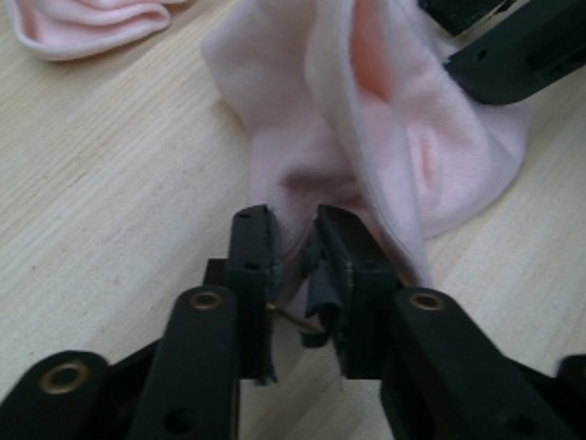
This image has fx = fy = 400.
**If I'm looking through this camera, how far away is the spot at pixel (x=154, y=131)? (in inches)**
4.9

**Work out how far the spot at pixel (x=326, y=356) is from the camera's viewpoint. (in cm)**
10.7

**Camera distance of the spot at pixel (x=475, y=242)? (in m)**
0.121

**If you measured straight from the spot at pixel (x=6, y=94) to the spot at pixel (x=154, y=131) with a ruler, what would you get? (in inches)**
2.1

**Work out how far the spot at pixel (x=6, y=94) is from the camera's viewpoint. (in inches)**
4.9

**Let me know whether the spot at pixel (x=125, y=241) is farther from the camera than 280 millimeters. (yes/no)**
No

